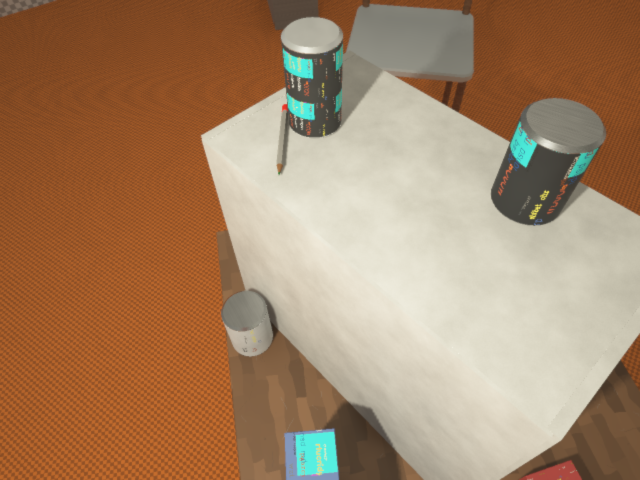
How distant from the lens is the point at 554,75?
7.578 feet

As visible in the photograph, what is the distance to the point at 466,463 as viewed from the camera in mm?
544

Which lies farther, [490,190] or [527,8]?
[527,8]

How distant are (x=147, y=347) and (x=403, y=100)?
1.230 m

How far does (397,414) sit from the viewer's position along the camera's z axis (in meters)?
0.631

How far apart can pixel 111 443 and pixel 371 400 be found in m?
1.002

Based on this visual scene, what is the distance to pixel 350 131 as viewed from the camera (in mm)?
589

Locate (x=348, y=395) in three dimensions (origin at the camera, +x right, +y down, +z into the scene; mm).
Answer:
(46, 250, 764)

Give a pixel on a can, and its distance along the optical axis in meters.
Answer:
[313, 76], 0.507 meters

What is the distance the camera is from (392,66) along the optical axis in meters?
1.607

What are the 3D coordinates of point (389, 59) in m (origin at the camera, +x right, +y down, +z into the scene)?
(0.239, -0.620, 1.631)

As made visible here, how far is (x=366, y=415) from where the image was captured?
75.2 centimetres

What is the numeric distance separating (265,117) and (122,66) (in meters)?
2.175

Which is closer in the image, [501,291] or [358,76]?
[501,291]

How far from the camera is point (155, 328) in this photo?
1556 millimetres

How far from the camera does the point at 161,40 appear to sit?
2563mm

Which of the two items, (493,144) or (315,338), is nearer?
(493,144)

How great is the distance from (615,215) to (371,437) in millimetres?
481
